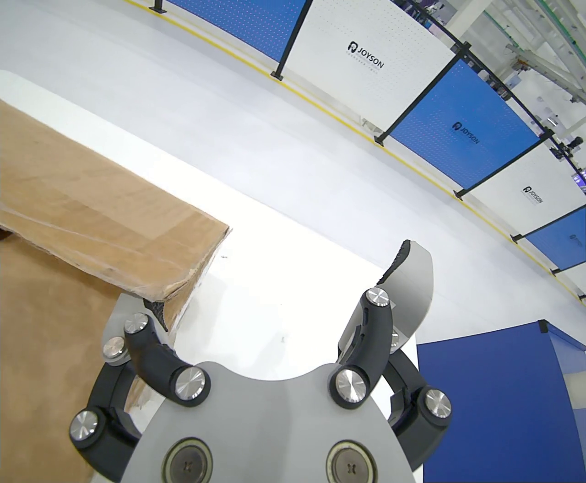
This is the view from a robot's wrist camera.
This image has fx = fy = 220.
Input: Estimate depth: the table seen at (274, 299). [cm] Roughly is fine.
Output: 36 centimetres
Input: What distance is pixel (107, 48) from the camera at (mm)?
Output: 1489 millimetres
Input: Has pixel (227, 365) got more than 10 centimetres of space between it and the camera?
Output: Yes
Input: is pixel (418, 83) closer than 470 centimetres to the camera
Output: Yes
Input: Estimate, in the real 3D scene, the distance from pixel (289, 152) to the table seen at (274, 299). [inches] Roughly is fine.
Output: 62 inches
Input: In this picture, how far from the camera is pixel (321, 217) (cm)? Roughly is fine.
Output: 153 centimetres
